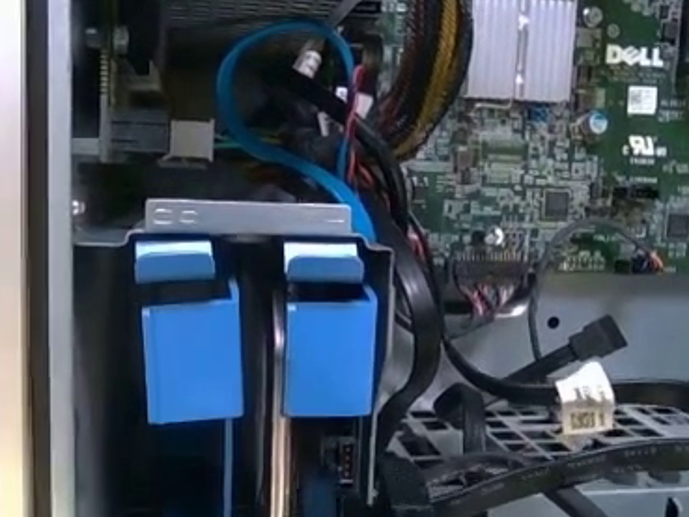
The distance separating the disk at (327, 351) and pixel (120, 114) is roughly 7.0 centimetres.
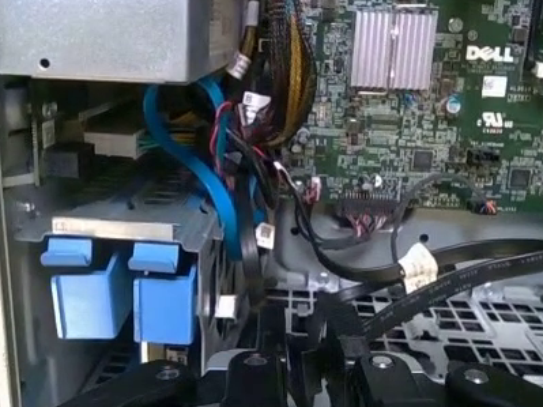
The distance separating pixel (301, 255) and pixel (11, 282) is roughly 19.2 centimetres.
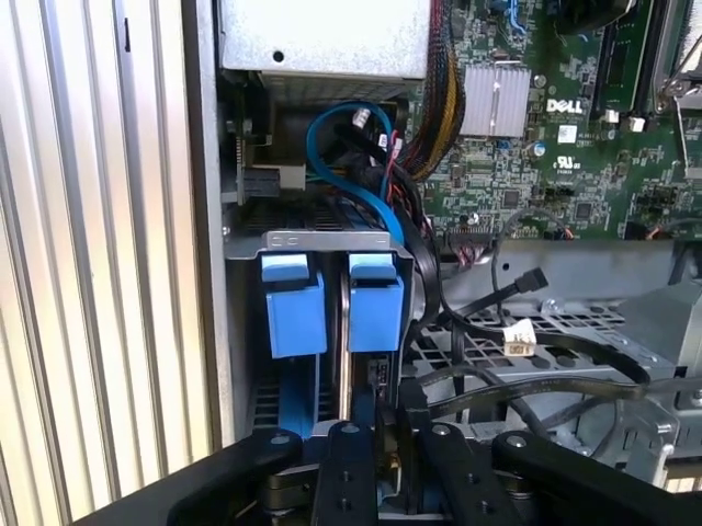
The distance separating pixel (615, 498) and the loose white plug at (518, 339) is roughly 10.6 centimetres.
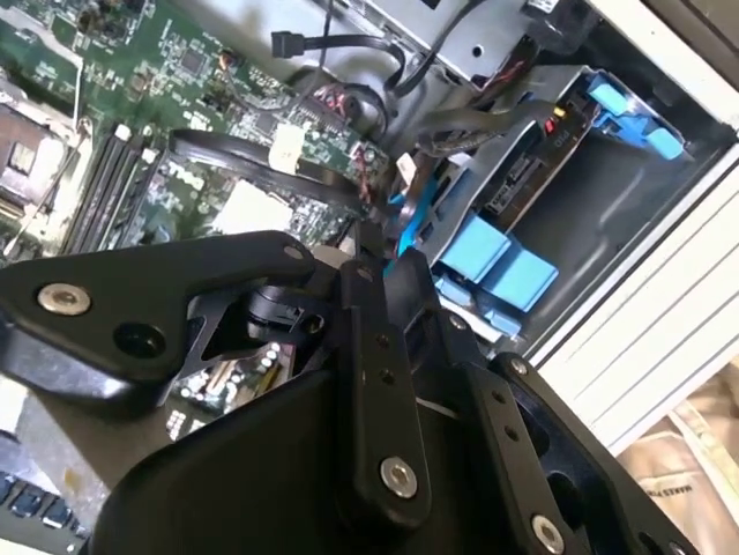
The distance separating pixel (486, 53) and the disk at (516, 175) is roughly 7.1 centimetres.
